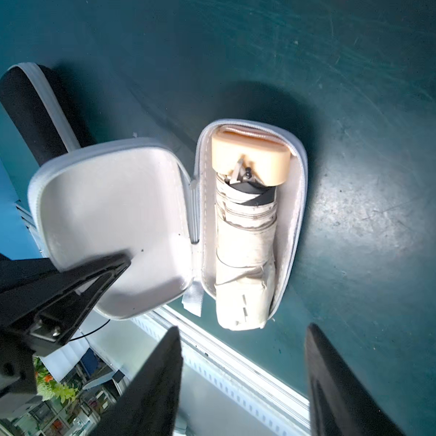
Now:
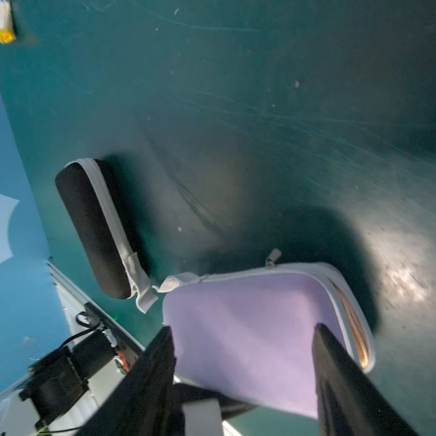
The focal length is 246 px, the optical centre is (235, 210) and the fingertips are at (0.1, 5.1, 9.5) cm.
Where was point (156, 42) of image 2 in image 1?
out of view
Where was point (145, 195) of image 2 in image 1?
[97, 102]
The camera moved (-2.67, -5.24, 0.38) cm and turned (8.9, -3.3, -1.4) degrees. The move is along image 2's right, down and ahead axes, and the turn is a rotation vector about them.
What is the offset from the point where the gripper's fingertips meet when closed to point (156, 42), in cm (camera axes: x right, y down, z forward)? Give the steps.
Same point in image 1: out of view, so can't triangulate
Estimated depth ≈ 20.2 cm
Right of the camera ≈ -6.6 cm
Down from the camera ≈ -12.8 cm
Offset = (right, down, depth) - fingertips = (-6.6, -12.8, 20.2) - (0.1, 5.1, 9.5) = (-6.7, -17.9, 10.7) cm
Would the fingertips close on that exact spot? no
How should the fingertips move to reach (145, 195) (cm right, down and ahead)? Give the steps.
Same point in image 1: (97, 102)
Lens distortion: small, but non-square pixels can throw off triangulation
Estimated depth ≈ 27.7 cm
Right of the camera = (x - centre x) × depth / focal length = (145 - 235) × 27.7 / 246 = -10.1 cm
Down from the camera = (y - centre y) × depth / focal length = (195 - 210) × 27.7 / 246 = -1.7 cm
Offset = (right, down, depth) - fingertips = (-10.1, -1.7, 27.7) - (0.1, 5.1, 9.5) = (-10.2, -6.8, 18.2) cm
Would the fingertips close on that exact spot? no
